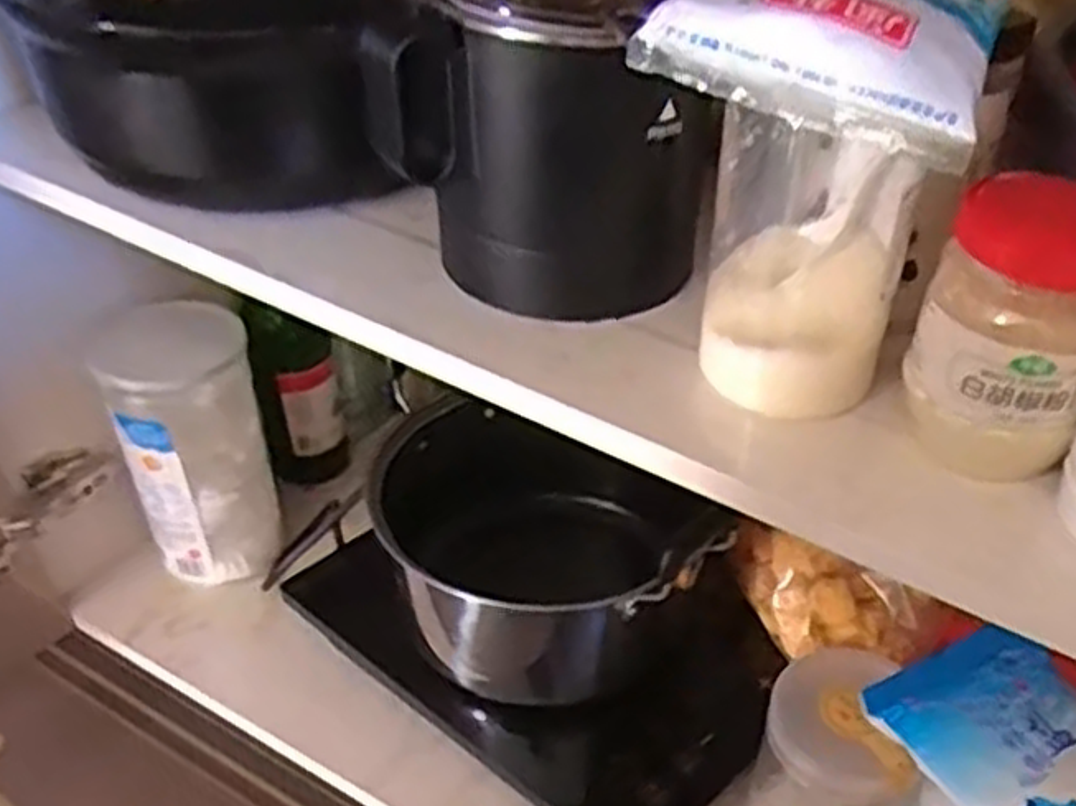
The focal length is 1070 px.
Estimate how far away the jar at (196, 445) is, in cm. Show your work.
Edge pixels: (154, 303), (213, 588)
Physical span: about 22.1 cm
Span in the image = sqrt((213 - 154)^2 + (588 - 303)^2) = 291 px
Distance = focal length * physical span / span in the image = 1070 * 22.1 / 291 = 81.3 cm
